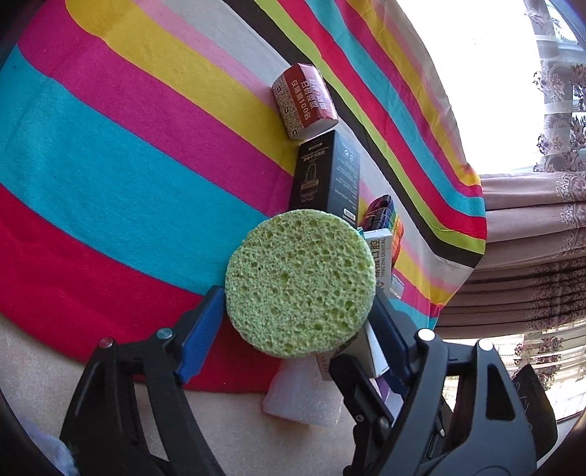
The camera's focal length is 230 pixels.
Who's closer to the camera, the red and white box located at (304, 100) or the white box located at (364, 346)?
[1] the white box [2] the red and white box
1

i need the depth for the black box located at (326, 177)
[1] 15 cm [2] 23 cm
1

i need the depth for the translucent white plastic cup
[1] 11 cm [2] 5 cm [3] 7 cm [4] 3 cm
1

